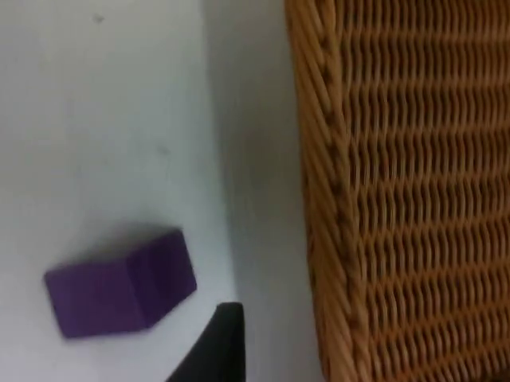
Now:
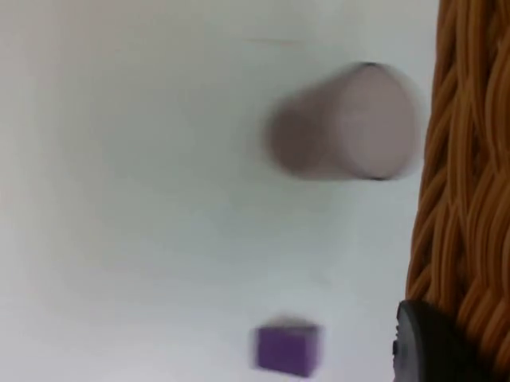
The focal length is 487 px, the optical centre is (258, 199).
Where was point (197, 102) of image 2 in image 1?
out of view
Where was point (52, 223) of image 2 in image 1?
out of view
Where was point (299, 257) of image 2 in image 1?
[84, 117]
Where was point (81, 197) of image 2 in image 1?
out of view
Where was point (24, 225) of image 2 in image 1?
out of view
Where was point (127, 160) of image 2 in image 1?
out of view
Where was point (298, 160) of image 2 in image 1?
out of view
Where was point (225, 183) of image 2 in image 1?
out of view
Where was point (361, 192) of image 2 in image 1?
out of view
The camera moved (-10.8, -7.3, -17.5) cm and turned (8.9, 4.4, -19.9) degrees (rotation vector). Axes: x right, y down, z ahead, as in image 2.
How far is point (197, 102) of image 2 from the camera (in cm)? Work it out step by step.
Match in image 1: out of view, so can't triangulate
Depth ≈ 34.5 cm
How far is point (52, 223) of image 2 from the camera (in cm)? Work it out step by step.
Match in image 1: out of view, so can't triangulate
Depth ≈ 30.2 cm
